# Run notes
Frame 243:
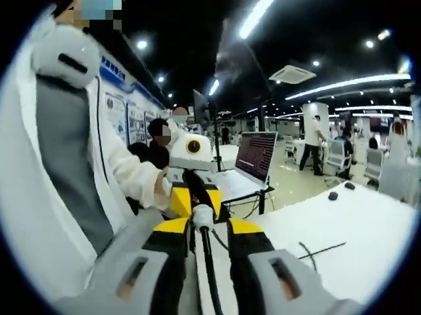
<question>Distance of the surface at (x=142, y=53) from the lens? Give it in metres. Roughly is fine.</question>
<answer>2.0 metres</answer>
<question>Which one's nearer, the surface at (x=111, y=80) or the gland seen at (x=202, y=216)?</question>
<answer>the gland seen at (x=202, y=216)</answer>
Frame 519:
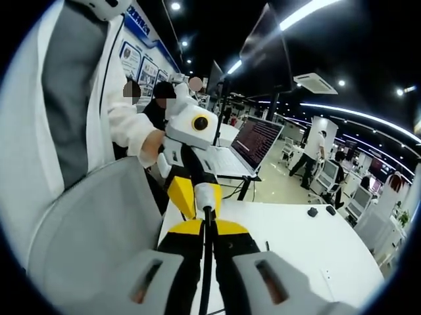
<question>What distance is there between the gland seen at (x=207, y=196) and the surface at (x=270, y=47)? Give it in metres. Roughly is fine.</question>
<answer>0.6 metres</answer>
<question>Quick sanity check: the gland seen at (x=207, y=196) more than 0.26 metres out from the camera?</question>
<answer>no</answer>
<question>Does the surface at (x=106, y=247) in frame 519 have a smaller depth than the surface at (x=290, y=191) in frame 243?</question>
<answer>yes</answer>
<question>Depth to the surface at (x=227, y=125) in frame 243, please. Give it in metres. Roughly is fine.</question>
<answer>4.8 metres</answer>
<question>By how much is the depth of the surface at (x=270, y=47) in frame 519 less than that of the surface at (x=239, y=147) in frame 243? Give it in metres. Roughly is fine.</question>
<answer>0.5 metres</answer>
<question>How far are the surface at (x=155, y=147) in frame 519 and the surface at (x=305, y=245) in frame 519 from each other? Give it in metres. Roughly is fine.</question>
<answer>0.7 metres</answer>
